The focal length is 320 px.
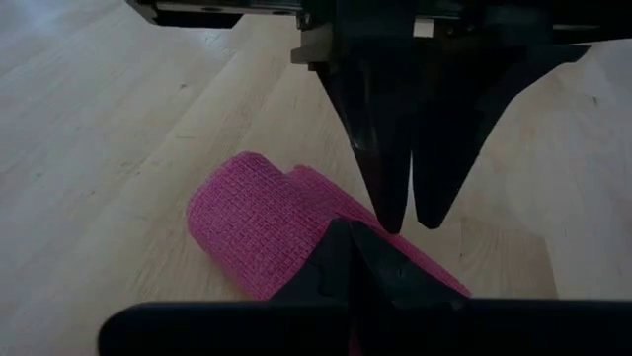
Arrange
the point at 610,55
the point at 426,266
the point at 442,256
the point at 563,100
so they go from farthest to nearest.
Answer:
the point at 610,55, the point at 563,100, the point at 442,256, the point at 426,266

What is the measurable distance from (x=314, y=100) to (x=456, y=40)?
114 millimetres

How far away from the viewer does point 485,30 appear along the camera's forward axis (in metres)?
0.102

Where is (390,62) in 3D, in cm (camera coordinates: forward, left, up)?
(8.9, -2.0, 3.3)

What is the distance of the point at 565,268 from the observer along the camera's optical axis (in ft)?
0.493

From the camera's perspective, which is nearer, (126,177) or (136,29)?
(126,177)

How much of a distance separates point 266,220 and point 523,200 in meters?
0.145

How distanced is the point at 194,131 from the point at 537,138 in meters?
0.217

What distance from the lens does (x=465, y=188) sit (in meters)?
0.177

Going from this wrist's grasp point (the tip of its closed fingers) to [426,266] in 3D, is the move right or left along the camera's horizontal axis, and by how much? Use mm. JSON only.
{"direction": "right", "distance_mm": 33}

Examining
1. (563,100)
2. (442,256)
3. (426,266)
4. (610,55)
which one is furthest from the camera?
(610,55)

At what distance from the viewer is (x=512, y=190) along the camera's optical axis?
0.585 ft

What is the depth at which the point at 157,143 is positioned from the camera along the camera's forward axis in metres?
0.179

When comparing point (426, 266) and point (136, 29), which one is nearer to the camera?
point (426, 266)

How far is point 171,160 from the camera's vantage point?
17.2cm

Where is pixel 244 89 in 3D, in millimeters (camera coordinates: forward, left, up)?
(214, 49, 61)

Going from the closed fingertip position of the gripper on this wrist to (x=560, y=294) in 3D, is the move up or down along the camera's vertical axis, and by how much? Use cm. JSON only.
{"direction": "down", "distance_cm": 3.2}

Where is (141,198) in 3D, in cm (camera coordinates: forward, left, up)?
(15.6, 8.6, -0.8)

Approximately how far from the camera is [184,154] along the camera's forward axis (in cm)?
17.5

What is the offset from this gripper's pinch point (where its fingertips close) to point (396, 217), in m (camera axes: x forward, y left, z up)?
(0.012, -0.020, 0.005)

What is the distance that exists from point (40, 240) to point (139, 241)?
0.042m

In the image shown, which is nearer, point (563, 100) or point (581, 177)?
point (581, 177)

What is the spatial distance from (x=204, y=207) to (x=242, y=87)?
119mm

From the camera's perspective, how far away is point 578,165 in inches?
7.66

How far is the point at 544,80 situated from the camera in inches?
9.96

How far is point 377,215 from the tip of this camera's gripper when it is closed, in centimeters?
2.0

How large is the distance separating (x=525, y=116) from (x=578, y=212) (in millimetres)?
79
